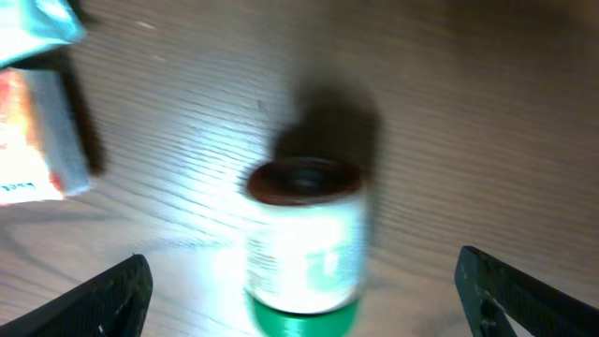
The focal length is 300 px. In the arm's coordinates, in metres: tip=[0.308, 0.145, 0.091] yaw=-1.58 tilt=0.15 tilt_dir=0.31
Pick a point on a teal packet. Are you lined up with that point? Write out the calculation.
Teal packet: pixel (40, 24)
Where the gripper would land: (300, 226)
Error right in the picture ≈ -0.135 m
Error up in the picture ≈ 0.086 m
Picture right, in the arm's axes = (cos(yaw), sin(yaw)) = (cos(-1.58), sin(-1.58)) = (-0.009, -1.000)
Picture up, in the arm's axes = (-sin(yaw), cos(yaw)) = (1.000, -0.009)
Move = error right × picture right + error up × picture up = -0.135 × (-0.009, -1.000) + 0.086 × (1.000, -0.009) = (0.087, 0.134) m
New position = tip + move = (0.308, 0.145) + (0.087, 0.134) = (0.395, 0.279) m
Distance to move = √(0.087² + 0.134²) = 0.160 m
Lined up (within 0.02 m)? 0.160 ≥ 0.02, so no
